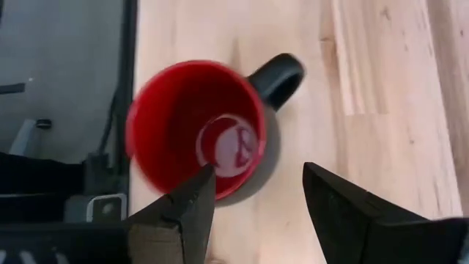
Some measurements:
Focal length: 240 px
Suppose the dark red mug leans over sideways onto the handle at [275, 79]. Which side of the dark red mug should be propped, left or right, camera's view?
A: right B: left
A
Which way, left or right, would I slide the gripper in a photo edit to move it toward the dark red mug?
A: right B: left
B
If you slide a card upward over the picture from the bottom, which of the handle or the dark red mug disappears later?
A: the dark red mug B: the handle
B
